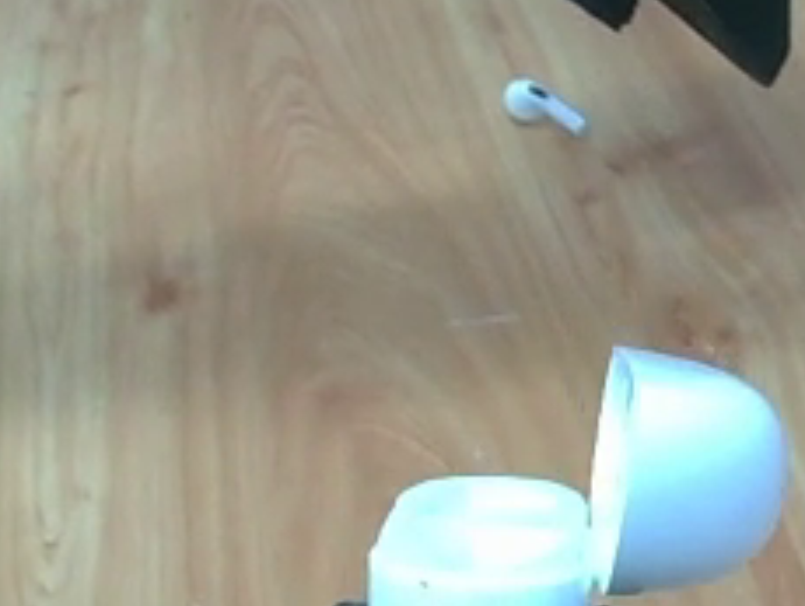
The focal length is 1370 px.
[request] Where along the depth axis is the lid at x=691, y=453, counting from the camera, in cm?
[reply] 12.1cm.
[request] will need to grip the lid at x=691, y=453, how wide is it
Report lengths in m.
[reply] 0.018m.
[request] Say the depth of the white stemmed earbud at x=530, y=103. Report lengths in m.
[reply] 0.478m.
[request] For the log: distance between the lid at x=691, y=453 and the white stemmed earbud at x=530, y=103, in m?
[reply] 0.379m.
